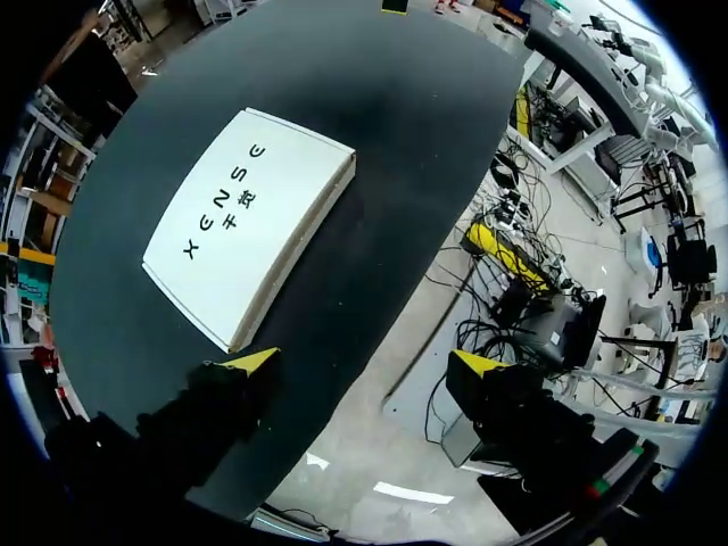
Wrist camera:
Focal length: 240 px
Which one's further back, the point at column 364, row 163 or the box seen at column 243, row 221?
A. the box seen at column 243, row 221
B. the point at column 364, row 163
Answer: B
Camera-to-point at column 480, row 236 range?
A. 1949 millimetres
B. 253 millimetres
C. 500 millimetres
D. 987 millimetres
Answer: D
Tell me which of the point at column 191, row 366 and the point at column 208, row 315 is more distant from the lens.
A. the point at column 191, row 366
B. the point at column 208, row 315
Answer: A
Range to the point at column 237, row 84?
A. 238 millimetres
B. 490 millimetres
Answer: A
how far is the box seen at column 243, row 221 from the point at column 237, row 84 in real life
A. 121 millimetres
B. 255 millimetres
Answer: B
